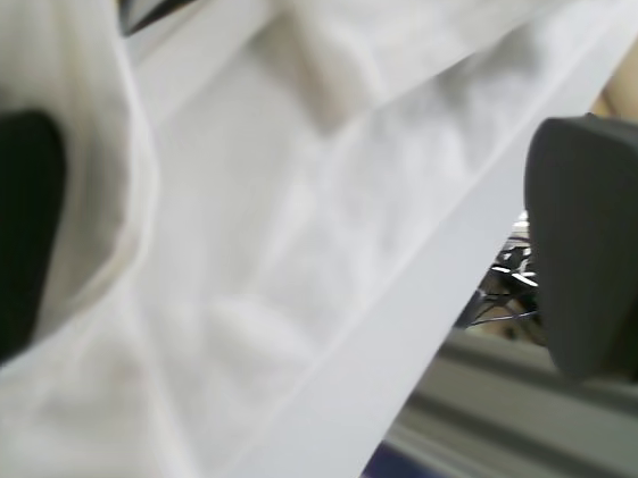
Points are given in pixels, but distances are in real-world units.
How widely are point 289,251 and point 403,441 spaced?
191mm

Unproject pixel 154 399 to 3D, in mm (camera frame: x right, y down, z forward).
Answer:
(-39, 37, 146)

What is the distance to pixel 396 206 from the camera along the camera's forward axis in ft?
0.588

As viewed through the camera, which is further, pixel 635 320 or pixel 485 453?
pixel 485 453

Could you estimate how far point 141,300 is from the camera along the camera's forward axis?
0.475 ft

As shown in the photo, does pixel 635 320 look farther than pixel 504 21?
No

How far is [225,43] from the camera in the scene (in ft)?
0.487

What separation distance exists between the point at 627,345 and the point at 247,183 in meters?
0.102

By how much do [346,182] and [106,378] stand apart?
3.09 inches

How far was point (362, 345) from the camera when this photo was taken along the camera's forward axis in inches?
7.04

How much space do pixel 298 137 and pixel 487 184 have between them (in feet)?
0.227

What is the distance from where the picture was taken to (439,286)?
7.55 inches

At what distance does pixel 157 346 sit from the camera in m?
0.147

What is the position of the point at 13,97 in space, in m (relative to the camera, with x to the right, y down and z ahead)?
(-0.049, -0.023, 0.096)

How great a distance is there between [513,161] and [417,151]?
40 mm

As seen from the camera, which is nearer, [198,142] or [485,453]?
[198,142]

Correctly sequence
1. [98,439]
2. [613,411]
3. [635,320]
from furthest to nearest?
[613,411], [98,439], [635,320]

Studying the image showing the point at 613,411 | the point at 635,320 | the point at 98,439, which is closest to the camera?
the point at 635,320

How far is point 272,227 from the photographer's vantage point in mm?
160

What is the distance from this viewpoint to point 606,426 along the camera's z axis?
0.239m

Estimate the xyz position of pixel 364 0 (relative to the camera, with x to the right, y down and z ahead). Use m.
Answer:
(0.012, -0.063, 0.158)

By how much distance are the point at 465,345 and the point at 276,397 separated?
0.164 m

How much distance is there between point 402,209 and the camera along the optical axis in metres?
0.180
